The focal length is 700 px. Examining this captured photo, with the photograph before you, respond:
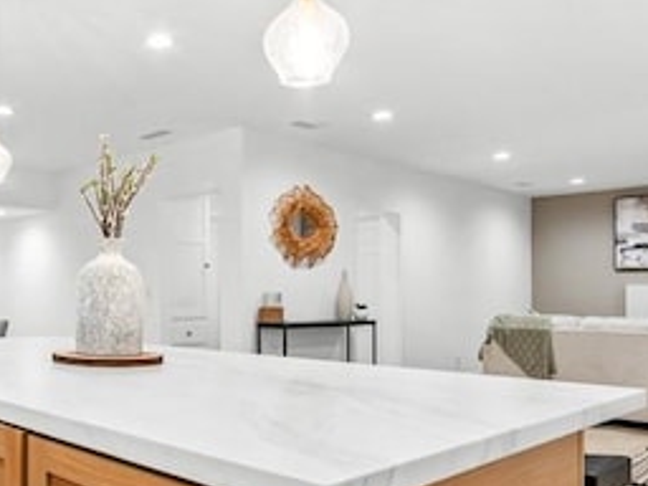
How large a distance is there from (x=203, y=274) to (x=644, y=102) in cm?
408

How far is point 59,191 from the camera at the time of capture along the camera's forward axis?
7041 millimetres

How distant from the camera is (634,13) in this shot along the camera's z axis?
393cm

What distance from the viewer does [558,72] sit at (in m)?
4.83

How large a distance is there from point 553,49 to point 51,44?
2.75 metres

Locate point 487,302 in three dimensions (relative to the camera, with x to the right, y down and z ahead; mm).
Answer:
(1865, 769, 9450)

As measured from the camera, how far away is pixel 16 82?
13.6ft

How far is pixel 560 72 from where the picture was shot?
15.9 ft

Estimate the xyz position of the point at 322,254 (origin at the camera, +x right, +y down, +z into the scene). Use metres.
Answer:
(-0.07, 0.11, 6.48)

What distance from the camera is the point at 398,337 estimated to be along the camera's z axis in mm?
7686

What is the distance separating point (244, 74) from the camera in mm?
4395

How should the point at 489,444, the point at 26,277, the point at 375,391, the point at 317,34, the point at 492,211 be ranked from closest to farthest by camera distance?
the point at 489,444, the point at 375,391, the point at 317,34, the point at 26,277, the point at 492,211

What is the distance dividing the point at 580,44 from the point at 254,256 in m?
2.63

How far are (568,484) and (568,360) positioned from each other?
5.03m

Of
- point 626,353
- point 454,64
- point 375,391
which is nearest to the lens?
point 375,391

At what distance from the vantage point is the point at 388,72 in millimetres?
4567

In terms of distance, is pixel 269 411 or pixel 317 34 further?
pixel 317 34

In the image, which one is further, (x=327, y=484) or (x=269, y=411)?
(x=269, y=411)

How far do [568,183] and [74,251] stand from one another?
238 inches

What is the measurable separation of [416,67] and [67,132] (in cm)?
276

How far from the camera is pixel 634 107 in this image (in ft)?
19.2

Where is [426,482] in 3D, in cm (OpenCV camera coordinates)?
(11, 29, 89)

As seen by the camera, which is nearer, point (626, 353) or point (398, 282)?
point (626, 353)
